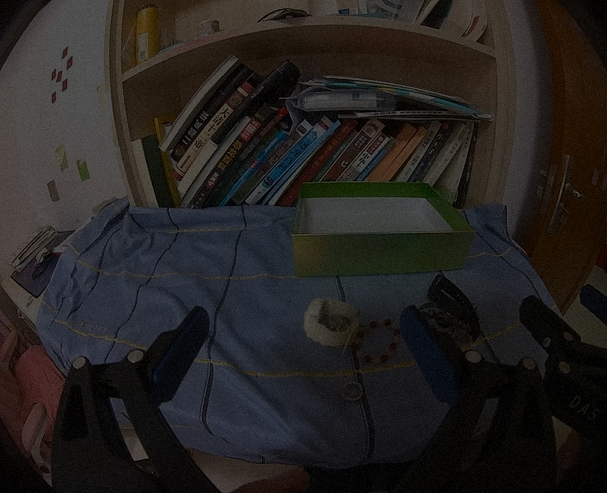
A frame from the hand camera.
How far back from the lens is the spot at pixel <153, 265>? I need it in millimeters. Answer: ~381 millimeters
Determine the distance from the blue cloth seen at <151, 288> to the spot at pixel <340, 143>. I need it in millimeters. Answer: ~435 millimeters
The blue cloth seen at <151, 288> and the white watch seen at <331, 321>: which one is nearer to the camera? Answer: The white watch
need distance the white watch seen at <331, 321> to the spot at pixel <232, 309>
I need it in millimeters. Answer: ~133 millimeters
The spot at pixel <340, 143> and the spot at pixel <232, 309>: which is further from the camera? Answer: The spot at pixel <340, 143>
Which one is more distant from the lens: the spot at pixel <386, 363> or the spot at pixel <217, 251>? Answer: The spot at pixel <217, 251>
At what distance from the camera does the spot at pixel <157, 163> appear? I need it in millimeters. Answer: ~438 millimeters
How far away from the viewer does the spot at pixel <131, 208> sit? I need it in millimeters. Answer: ~433 millimeters
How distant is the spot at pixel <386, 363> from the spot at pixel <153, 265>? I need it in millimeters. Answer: ~422 millimeters
